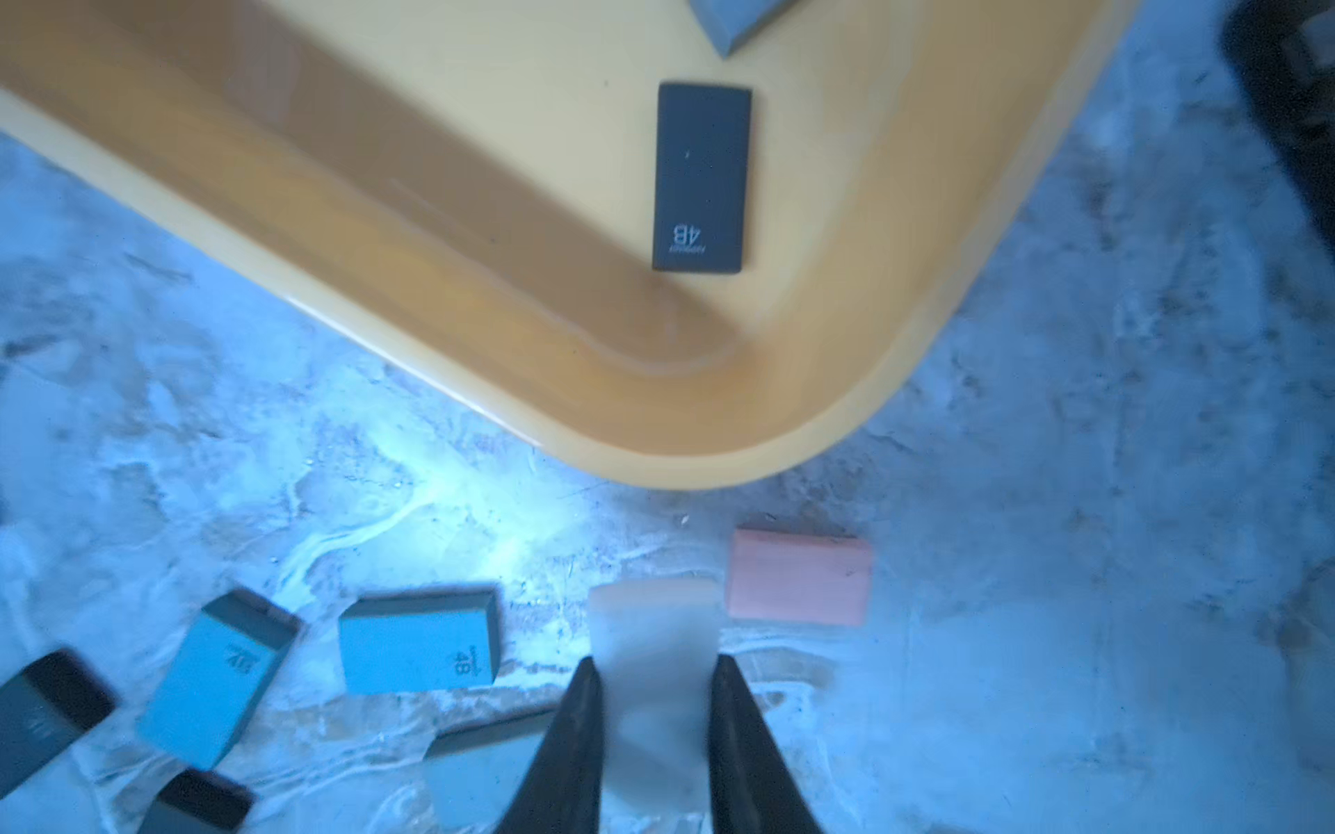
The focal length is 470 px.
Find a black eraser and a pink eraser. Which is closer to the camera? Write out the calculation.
Black eraser: pixel (701, 114), depth ~ 12.4 cm
Pink eraser: pixel (795, 577), depth ~ 14.7 cm
Comparison: 12.4 < 14.7
Answer: black eraser
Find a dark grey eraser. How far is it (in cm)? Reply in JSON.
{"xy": [201, 803], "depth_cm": 14.9}
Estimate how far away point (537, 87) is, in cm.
13.0
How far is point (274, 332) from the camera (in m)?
0.14
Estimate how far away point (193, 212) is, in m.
0.07
